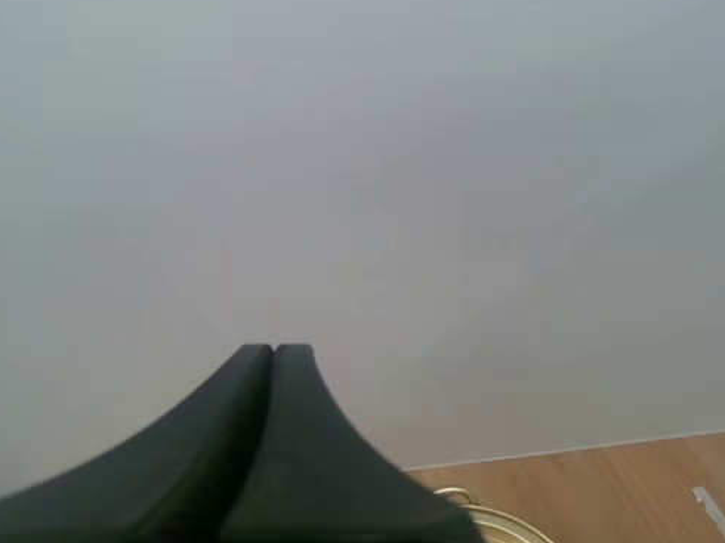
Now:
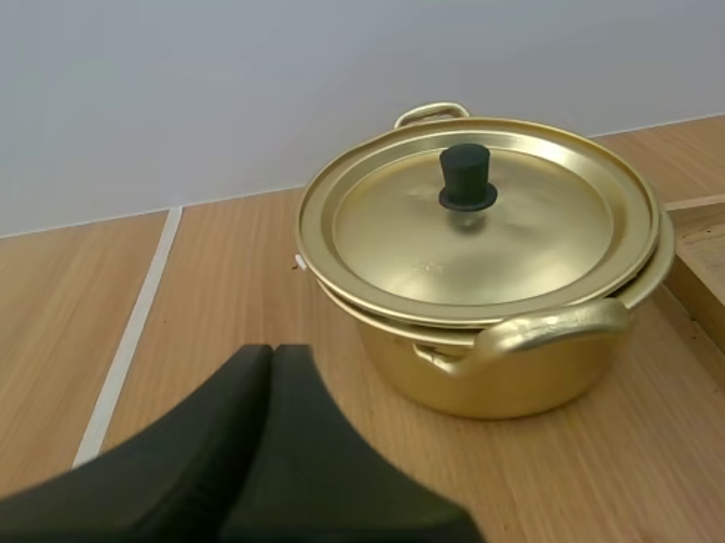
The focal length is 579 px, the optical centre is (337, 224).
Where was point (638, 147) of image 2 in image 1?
[610, 472]
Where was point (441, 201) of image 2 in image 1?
out of view
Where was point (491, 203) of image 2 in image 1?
out of view
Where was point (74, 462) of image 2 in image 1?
out of view
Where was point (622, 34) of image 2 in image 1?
[596, 386]
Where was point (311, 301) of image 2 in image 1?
out of view
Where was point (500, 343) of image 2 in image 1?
out of view
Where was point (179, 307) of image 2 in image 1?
out of view
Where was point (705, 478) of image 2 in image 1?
out of view
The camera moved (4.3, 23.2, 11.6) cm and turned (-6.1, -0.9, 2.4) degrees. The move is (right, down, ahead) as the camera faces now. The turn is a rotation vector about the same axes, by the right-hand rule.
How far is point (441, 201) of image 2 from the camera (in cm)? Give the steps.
In image 1: out of view, so can't triangulate
Estimated depth ≈ 27.8 cm
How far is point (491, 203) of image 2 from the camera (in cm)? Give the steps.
In image 1: out of view, so can't triangulate
Estimated depth ≈ 27.0 cm
